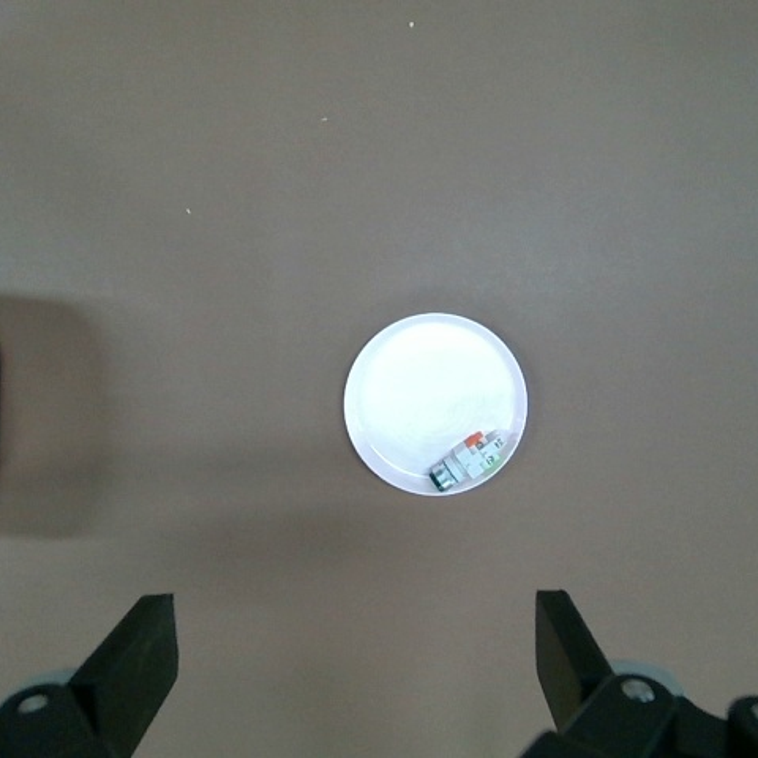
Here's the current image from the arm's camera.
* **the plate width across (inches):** 7.3
